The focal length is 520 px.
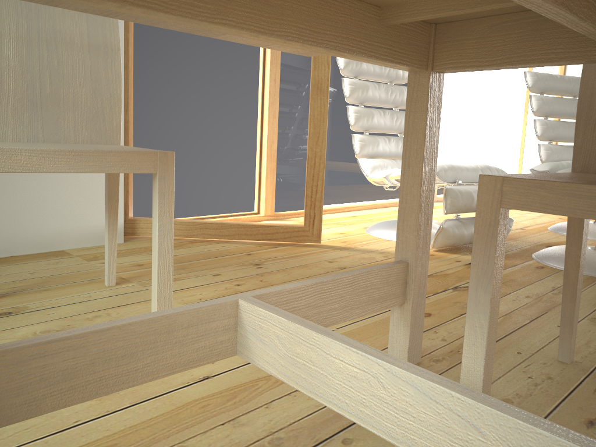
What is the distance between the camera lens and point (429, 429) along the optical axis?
0.55 m

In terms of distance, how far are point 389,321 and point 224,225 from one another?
1101 mm

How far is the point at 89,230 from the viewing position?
2113mm

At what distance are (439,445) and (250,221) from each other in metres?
1.83

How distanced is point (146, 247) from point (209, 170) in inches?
17.0

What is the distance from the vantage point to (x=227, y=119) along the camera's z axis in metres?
2.26

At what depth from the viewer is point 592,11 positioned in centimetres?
60

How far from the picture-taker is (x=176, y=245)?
87.7 inches

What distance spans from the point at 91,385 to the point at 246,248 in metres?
1.57

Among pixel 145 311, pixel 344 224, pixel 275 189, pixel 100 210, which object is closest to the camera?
pixel 145 311

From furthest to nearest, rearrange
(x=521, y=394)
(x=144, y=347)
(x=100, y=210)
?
1. (x=100, y=210)
2. (x=521, y=394)
3. (x=144, y=347)

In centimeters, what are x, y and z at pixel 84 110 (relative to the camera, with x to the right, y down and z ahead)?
(-59, -27, 144)

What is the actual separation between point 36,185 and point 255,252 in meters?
0.88

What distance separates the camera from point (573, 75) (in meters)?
6.14

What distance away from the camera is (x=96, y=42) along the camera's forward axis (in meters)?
1.44

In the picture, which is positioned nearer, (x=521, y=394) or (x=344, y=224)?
(x=521, y=394)

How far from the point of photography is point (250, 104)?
7.41ft

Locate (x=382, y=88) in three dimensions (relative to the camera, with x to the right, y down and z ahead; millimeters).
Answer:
(478, -673, 2910)

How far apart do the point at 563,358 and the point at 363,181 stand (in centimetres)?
253

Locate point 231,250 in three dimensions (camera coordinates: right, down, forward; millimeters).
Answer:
(-279, 179, 2176)

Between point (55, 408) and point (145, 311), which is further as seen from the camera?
point (145, 311)

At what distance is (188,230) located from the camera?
2.31m
